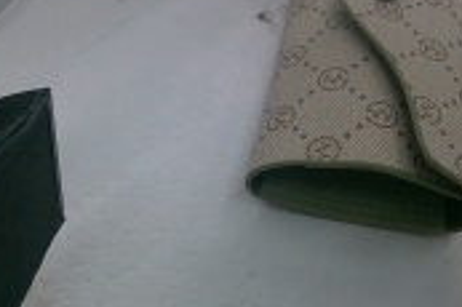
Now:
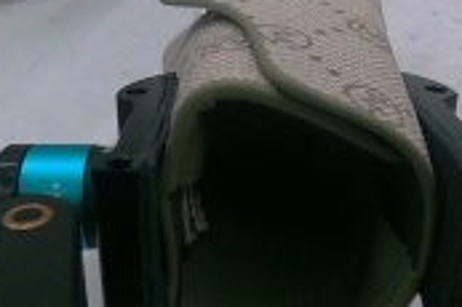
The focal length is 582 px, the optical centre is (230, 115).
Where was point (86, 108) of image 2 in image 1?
[219, 19]
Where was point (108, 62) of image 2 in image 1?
out of view
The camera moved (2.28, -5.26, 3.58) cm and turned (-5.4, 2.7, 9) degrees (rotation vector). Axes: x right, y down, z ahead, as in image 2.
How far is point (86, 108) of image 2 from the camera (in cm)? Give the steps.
In image 1: (219, 19)
Lens distortion: small
With the camera's turn undone = (219, 19) rotated by (5.4, -2.7, -9) degrees = (172, -33)
Parallax in y = -33 − 108 = -141 px
Pixels from centre = -33 − 115 = -148 px
Depth = (focal length × move down − pixels from centre × move ahead) ÷ parallax = (582 × (-5.26) − (-148) × 3.58) ÷ (-141) = (-3061.32 − (-529.84)) ÷ (-141) = -2531.48 ÷ (-141) = 18.0 cm
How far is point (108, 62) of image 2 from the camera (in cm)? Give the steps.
In image 1: out of view, so can't triangulate
Depth by eye ≈ 18.9 cm
